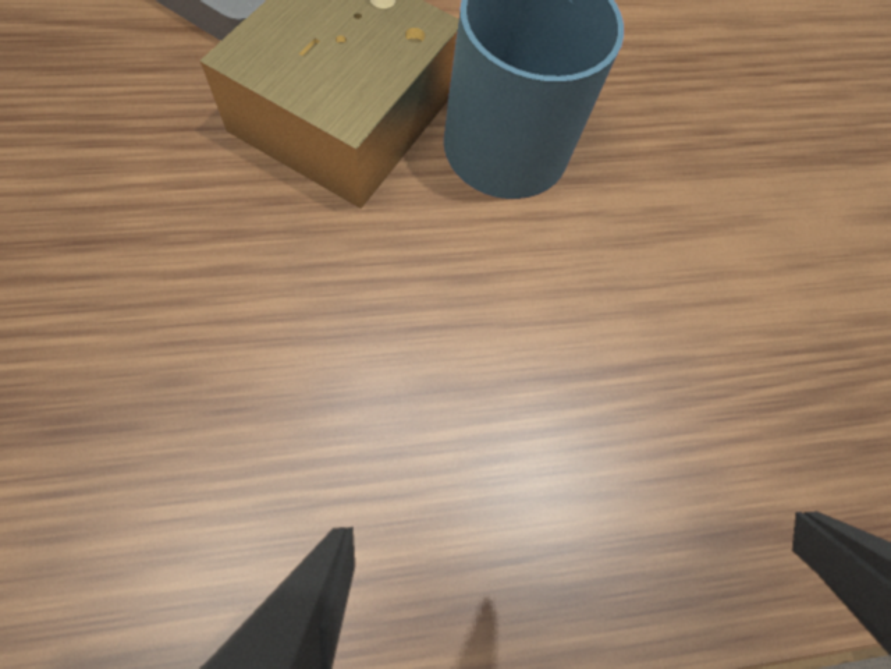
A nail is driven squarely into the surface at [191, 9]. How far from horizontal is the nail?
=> 0 degrees
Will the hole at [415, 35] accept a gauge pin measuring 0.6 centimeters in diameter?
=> Yes
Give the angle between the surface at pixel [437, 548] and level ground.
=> 0 degrees
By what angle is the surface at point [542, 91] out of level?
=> 90 degrees
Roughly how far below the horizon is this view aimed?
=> 68 degrees
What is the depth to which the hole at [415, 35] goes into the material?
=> 0.7 centimeters
